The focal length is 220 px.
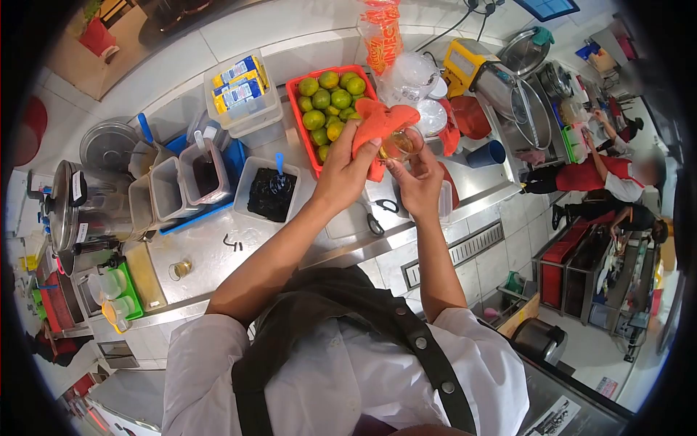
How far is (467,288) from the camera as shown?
160.2 cm

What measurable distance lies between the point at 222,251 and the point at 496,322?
1.70 metres

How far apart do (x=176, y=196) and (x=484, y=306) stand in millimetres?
2159

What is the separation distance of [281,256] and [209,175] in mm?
446

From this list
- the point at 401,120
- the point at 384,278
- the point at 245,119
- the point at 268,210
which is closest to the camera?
the point at 401,120

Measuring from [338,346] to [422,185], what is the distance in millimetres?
250

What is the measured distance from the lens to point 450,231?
1.53m

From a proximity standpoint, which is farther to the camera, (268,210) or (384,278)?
(384,278)

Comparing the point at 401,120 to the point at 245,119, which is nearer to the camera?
the point at 401,120

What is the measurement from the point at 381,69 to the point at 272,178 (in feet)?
1.36

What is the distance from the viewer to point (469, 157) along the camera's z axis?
69.1cm

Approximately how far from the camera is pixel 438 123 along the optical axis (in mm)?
544

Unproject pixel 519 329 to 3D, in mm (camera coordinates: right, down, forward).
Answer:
(1205, 783, 1120)

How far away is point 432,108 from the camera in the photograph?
53.1cm

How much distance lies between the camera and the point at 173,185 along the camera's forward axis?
51.2 centimetres

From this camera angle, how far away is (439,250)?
36.6cm

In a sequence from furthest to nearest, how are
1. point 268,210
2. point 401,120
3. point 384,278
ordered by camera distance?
1. point 384,278
2. point 268,210
3. point 401,120

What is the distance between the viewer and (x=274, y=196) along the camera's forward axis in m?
0.55

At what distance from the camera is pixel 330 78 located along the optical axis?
536 mm

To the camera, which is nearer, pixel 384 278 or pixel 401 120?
pixel 401 120

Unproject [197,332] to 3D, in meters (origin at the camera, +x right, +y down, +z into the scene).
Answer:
(-0.209, 0.153, 0.223)

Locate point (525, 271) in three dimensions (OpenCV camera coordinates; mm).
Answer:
(1720, 505, 1669)

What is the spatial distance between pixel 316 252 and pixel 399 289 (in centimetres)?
103.5
